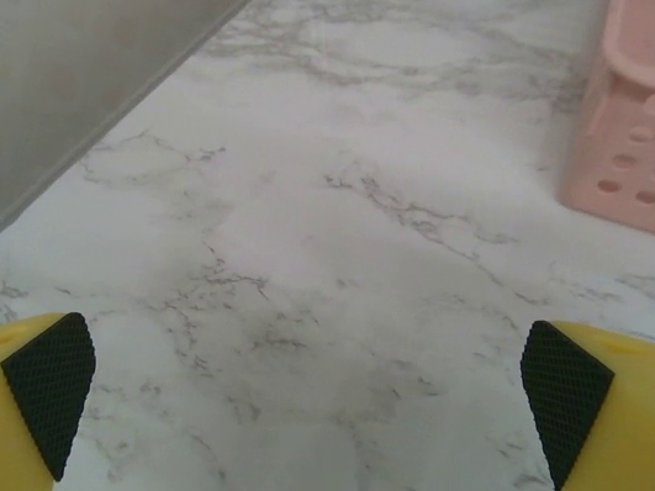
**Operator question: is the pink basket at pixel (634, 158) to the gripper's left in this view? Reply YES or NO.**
NO.

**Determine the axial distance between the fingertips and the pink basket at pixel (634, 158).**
About 10.2 centimetres.

